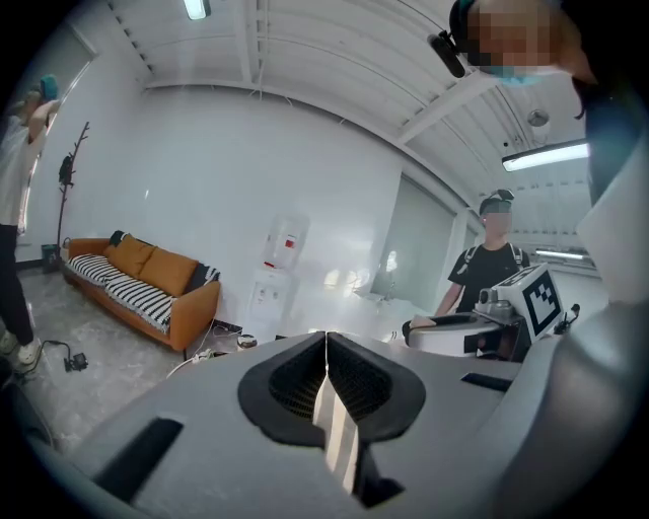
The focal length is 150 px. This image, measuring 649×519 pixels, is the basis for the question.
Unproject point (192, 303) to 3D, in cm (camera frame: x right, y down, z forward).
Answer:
(-97.6, 35.1, 91.1)

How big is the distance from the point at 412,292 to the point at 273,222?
7.045 feet

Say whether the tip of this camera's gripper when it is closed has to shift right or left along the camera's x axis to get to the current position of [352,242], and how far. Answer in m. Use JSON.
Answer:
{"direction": "right", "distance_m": 0.316}

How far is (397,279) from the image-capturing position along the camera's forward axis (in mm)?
2019

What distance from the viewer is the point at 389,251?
1953 millimetres

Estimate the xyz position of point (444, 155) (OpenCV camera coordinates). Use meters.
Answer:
(1.739, -1.456, 1.636)

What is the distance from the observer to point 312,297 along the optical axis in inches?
65.41

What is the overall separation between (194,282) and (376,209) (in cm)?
213.6

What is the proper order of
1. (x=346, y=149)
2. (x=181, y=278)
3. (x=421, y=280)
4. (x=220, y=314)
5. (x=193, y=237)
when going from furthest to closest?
(x=421, y=280)
(x=346, y=149)
(x=220, y=314)
(x=193, y=237)
(x=181, y=278)

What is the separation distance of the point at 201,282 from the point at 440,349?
1.738 meters

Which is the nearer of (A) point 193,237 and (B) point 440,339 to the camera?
(B) point 440,339

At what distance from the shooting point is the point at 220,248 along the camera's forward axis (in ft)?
4.554

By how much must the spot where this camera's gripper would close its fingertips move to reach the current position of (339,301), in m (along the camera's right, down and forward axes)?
(0.171, 0.473, 1.632)

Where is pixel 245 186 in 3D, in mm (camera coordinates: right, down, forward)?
(-795, -721, 1395)

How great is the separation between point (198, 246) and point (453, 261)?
12.260 feet

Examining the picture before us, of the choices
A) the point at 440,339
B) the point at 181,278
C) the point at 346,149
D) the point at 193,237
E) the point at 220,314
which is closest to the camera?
the point at 440,339

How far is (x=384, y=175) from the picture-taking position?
176.1cm

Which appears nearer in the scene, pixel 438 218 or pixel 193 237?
pixel 193 237

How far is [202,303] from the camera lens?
1.071 m

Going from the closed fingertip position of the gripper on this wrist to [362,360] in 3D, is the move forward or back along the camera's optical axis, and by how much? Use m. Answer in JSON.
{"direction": "back", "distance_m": 0.036}

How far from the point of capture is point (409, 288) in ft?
6.898

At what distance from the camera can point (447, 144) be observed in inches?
56.28

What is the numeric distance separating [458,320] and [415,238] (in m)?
2.280

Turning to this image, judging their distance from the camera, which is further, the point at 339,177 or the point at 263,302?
the point at 339,177

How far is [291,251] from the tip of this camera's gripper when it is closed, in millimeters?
1268

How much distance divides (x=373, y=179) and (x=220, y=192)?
1735mm

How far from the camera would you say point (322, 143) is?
154.4 centimetres
